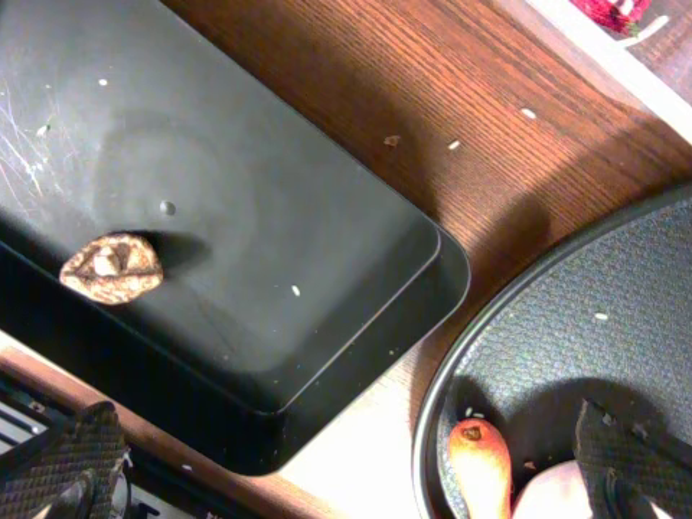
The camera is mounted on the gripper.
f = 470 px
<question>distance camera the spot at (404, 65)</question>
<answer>209 millimeters</answer>
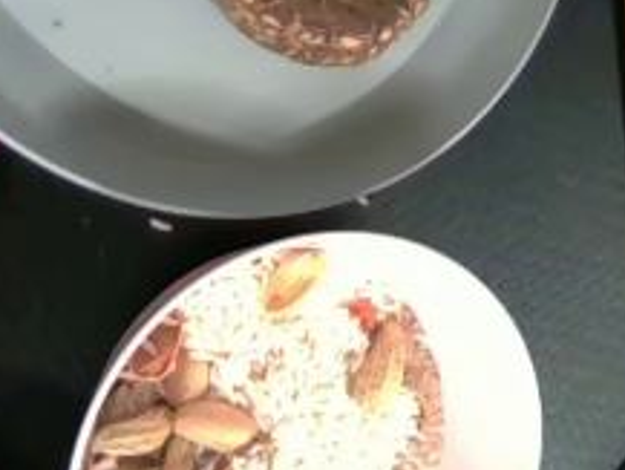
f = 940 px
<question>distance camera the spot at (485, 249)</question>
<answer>285 millimeters</answer>
